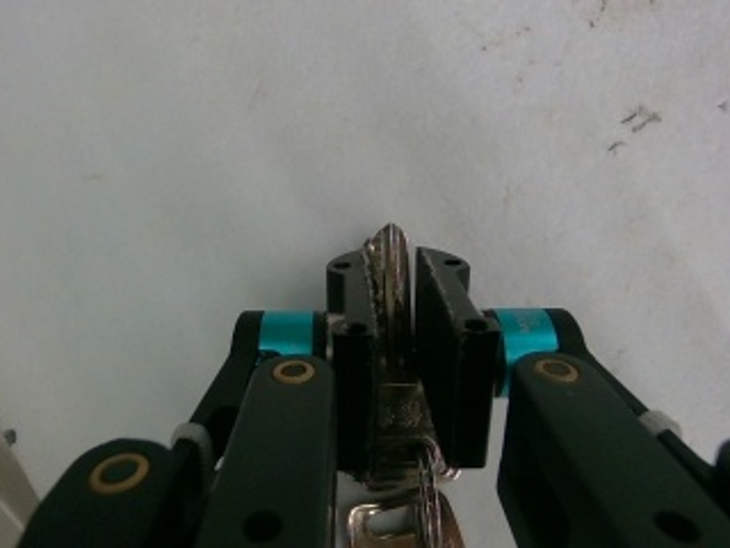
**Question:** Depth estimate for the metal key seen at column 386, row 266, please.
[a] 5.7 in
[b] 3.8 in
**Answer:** b

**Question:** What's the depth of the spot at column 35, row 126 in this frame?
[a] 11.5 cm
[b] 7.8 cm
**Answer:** a

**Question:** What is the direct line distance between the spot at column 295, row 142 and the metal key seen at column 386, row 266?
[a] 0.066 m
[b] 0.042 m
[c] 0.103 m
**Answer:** b

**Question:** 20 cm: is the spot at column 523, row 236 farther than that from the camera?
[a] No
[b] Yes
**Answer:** a

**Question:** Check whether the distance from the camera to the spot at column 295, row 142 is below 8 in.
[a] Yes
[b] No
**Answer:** a

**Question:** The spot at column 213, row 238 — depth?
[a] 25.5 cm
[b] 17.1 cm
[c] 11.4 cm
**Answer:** c

